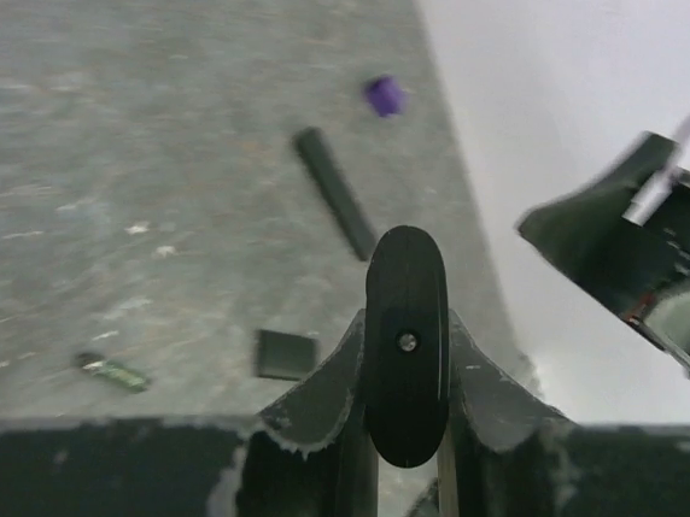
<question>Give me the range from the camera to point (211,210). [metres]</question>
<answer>0.438 m or so.</answer>
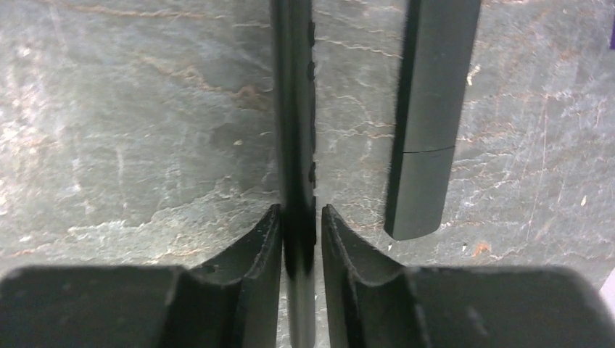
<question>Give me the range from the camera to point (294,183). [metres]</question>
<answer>0.133 m or so.</answer>
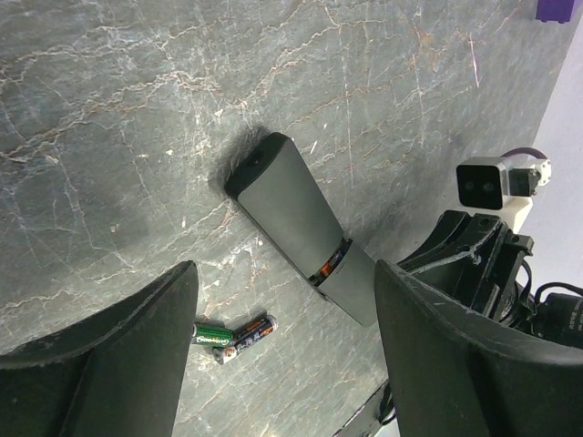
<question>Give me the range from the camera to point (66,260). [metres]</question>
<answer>0.135 m or so.</answer>
